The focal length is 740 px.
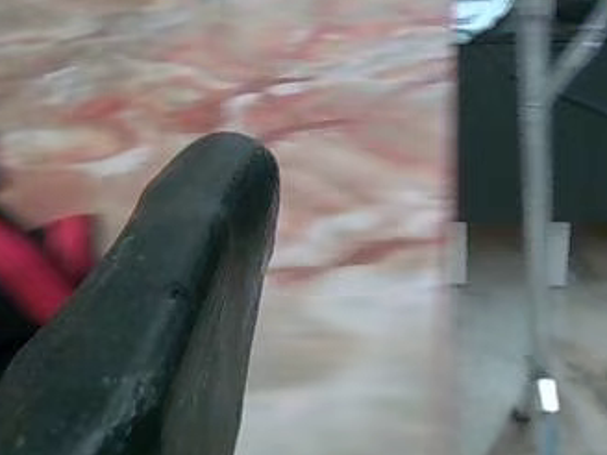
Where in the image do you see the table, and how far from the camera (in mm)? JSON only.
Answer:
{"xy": [234, 113], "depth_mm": 458}

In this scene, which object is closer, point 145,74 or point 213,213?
point 213,213

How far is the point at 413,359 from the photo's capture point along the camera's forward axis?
0.260m

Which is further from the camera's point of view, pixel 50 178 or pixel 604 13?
pixel 604 13

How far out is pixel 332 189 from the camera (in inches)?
14.33

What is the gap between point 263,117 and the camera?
1.470 ft

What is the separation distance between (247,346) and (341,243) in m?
0.229

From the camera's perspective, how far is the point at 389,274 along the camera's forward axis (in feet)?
0.993

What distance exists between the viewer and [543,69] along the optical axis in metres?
0.576

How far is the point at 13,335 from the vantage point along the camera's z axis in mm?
289

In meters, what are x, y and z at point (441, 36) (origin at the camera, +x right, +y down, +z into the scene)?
(0.107, -0.149, 0.560)

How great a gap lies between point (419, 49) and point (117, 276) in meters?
0.494

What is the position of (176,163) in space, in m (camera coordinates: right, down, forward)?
(-0.016, -0.008, 0.098)

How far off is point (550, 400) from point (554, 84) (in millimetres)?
389

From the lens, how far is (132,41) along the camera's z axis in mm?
602

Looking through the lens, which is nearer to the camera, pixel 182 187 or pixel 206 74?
pixel 182 187

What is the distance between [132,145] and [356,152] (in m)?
0.128

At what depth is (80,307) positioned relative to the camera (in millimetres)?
69
